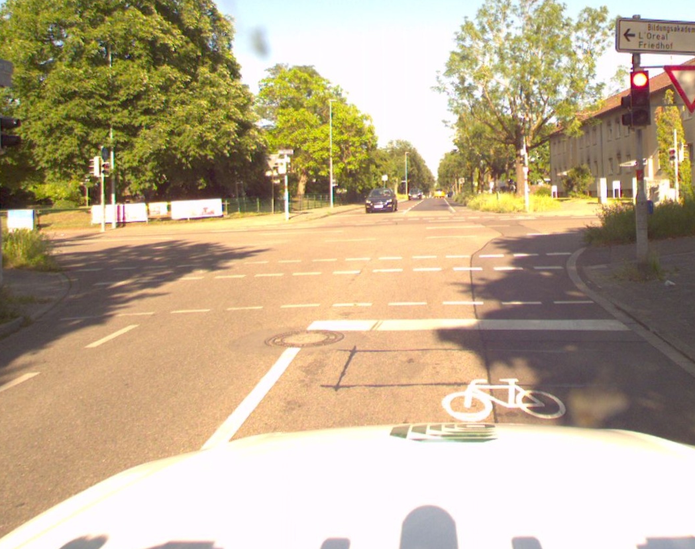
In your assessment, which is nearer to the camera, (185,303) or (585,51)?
(185,303)

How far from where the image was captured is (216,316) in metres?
8.17

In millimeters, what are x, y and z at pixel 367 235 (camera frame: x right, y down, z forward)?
(708, -1233, 20200)

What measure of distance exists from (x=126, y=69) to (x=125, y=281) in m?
21.9

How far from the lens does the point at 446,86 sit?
37.1 meters

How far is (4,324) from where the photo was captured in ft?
27.7

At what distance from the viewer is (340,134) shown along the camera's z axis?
55177 mm

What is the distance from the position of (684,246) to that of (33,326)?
1056 cm

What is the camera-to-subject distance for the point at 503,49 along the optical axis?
1226 inches

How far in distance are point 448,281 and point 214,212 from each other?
2490 centimetres

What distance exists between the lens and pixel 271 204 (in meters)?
43.6

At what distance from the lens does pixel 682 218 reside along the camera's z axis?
13.4 metres

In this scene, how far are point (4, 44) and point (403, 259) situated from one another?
2689cm

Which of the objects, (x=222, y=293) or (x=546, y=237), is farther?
(x=546, y=237)

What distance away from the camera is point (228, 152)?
30589 millimetres

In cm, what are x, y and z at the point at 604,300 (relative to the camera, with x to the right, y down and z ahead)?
(328, 34, 792)

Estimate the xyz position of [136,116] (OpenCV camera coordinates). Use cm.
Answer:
(-986, -749, 3136)

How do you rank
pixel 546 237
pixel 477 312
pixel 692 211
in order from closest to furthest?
pixel 477 312
pixel 692 211
pixel 546 237

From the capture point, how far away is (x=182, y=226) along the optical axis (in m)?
31.0

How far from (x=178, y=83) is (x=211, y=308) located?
2525 cm

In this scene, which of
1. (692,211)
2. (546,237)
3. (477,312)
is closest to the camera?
(477,312)

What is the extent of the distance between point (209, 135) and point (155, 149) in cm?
239

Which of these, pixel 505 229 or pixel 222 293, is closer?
pixel 222 293
